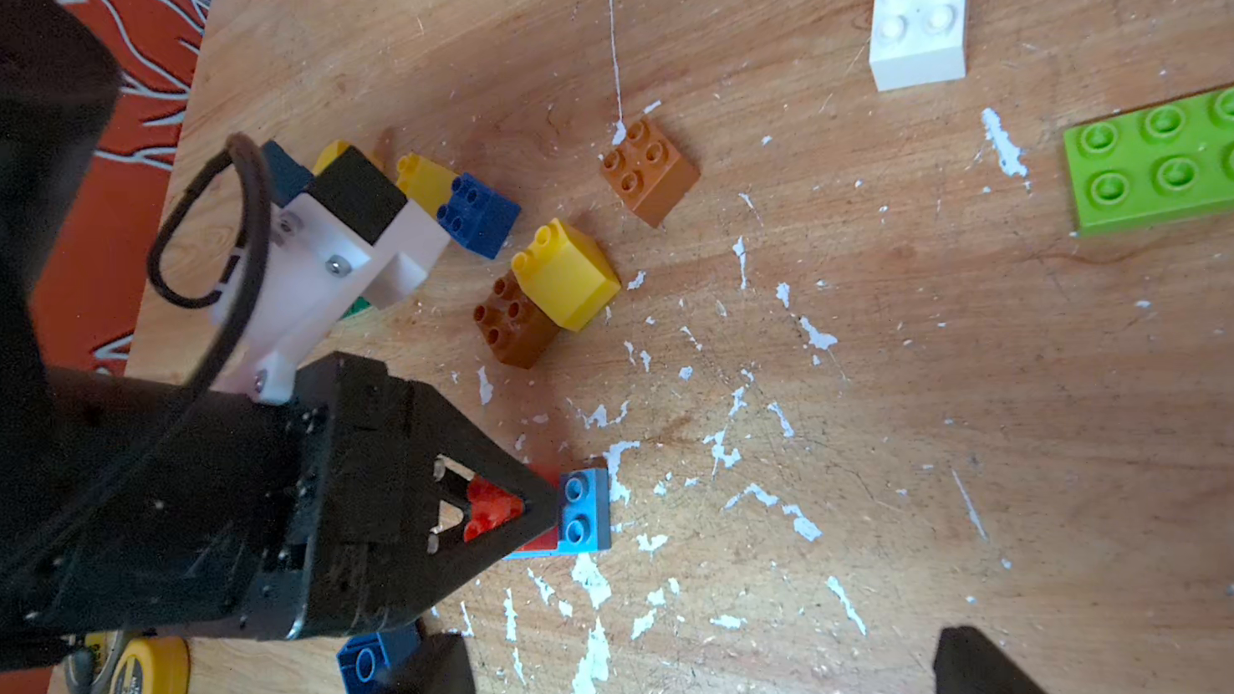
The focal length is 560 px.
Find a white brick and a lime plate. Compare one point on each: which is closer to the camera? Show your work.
White brick: at (919, 24), depth ≈ 20.2 cm
Lime plate: at (1217, 145), depth ≈ 16.1 cm
Comparison: 16.1 < 20.2
Closer to the camera: lime plate
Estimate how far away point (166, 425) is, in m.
0.137
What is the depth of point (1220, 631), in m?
0.147
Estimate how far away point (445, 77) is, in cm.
37.3
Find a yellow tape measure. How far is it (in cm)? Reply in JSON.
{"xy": [133, 687], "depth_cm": 35.9}
